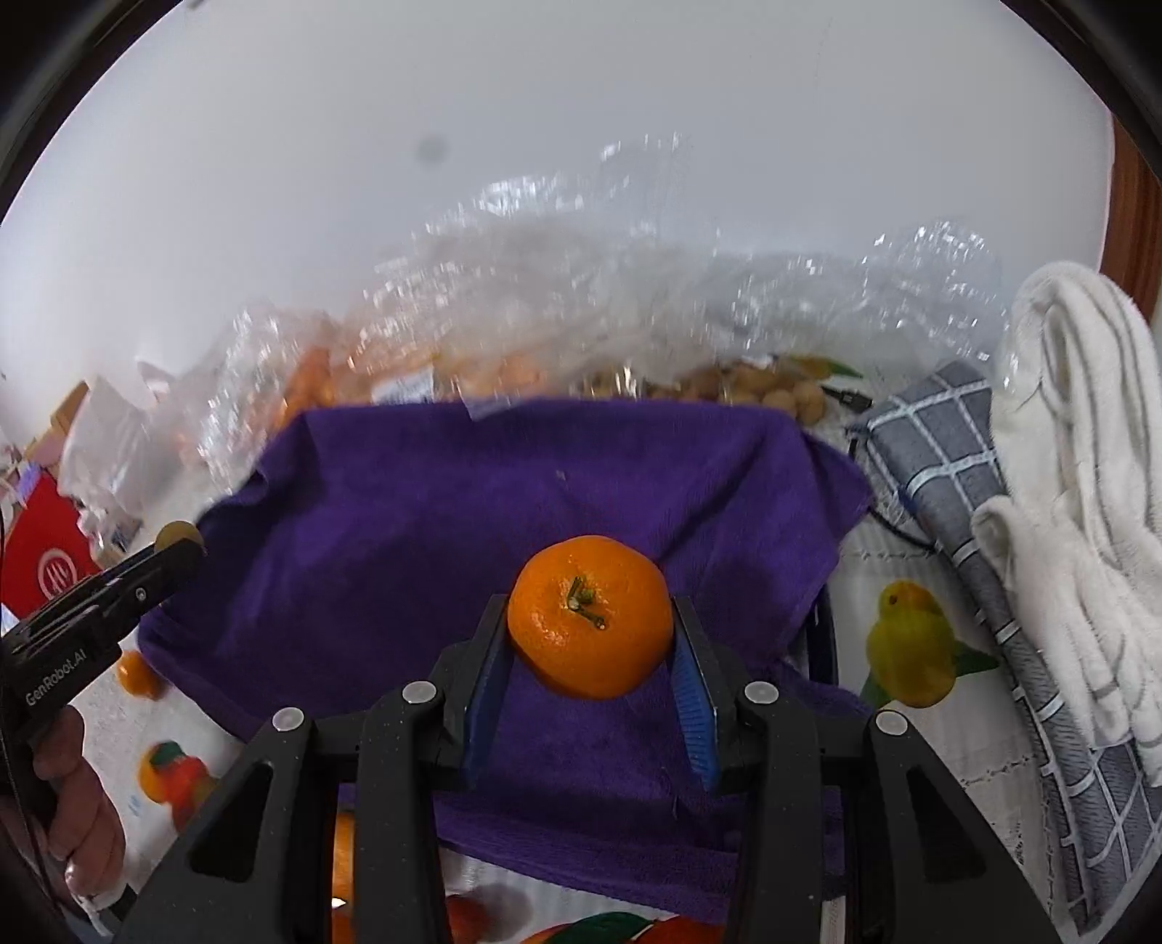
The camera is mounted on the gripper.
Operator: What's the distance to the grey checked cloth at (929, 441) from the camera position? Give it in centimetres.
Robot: 18.3
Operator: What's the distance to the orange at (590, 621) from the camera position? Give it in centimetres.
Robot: 9.5
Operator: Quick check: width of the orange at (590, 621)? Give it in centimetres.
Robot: 3.8
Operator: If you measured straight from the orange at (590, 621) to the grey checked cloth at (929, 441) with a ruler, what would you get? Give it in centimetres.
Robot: 20.5
